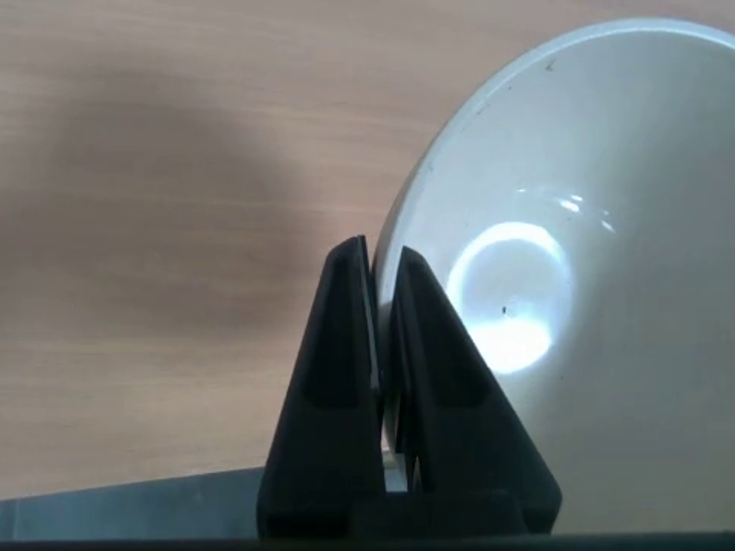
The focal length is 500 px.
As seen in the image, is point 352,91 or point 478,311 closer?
point 478,311

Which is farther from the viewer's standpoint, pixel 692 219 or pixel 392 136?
pixel 392 136

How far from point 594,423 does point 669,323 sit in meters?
0.036

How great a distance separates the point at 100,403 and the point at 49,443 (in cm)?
2.6

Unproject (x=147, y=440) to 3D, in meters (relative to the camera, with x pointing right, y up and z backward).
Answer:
(-0.105, -0.079, -0.232)

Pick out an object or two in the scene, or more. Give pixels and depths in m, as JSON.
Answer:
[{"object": "big bowl", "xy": [631, 291], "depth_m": 0.156}]

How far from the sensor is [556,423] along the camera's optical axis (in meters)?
0.155

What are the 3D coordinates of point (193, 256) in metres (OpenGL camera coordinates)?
(-0.096, 0.011, -0.269)

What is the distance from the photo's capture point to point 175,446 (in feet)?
0.771

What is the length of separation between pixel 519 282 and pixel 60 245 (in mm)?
220

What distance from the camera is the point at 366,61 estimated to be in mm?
357

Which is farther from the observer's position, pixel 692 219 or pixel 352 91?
pixel 352 91

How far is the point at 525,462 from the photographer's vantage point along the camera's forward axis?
0.066 meters

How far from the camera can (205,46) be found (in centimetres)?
30.8

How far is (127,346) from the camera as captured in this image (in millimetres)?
242

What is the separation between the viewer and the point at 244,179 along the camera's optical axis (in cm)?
29.5

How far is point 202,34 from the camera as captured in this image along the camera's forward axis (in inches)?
12.17

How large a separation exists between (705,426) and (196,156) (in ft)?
0.869
